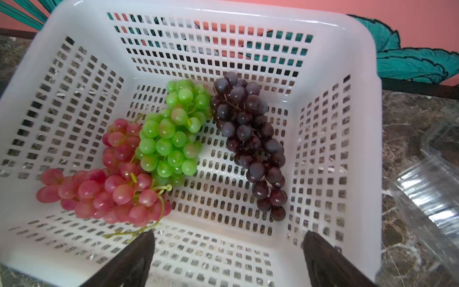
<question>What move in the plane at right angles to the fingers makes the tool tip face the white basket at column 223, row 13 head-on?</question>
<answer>left: 0.6 centimetres; up: 13.0 centimetres</answer>
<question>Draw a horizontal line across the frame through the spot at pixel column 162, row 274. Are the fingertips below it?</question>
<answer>no</answer>
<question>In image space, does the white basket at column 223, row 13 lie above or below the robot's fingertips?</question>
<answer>above</answer>
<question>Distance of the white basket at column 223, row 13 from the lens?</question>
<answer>16.8 centimetres</answer>
